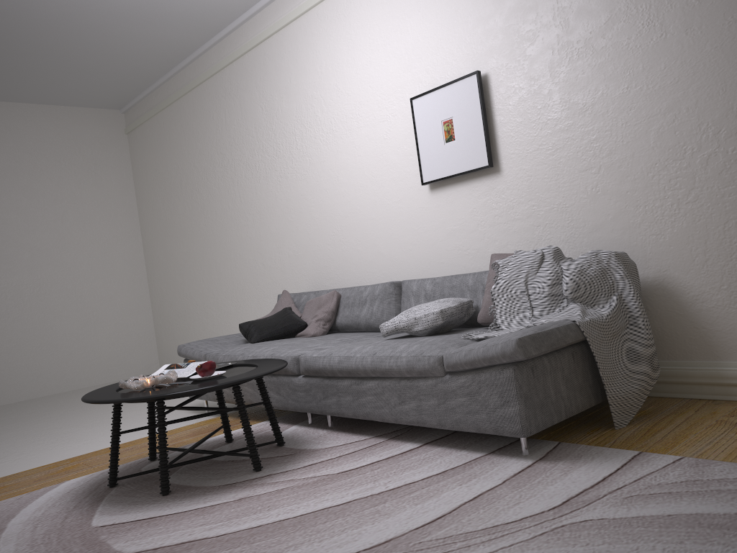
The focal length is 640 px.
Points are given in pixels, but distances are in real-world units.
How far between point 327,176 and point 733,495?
3.76 m

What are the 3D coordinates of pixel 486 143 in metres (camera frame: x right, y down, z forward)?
(0.55, -0.79, 3.76)

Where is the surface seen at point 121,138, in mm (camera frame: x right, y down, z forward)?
(-3292, -1676, 7716)

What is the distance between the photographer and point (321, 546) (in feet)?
6.36

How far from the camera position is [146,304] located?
25.4ft

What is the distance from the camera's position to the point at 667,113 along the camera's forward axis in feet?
10.0

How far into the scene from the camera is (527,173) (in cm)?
366

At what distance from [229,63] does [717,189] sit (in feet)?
14.7

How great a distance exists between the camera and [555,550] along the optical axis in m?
1.71

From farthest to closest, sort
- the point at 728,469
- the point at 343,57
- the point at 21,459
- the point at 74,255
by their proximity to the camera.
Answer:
the point at 74,255
the point at 343,57
the point at 21,459
the point at 728,469

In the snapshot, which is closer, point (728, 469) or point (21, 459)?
point (728, 469)

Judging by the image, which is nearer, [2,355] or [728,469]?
[728,469]

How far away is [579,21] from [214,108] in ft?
12.9

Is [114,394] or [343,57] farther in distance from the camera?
[343,57]

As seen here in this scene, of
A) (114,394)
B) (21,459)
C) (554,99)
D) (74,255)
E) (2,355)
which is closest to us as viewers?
(114,394)

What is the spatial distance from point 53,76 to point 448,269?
477 centimetres

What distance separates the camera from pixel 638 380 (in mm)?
2832

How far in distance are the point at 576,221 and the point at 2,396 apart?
6183 millimetres

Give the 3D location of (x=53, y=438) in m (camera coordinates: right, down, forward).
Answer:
(-2.36, 1.12, 4.42)

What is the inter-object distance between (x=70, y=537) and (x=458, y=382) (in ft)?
5.14

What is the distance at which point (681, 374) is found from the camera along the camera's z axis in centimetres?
310

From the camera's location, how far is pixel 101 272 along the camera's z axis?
7.42 metres

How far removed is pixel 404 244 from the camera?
445cm
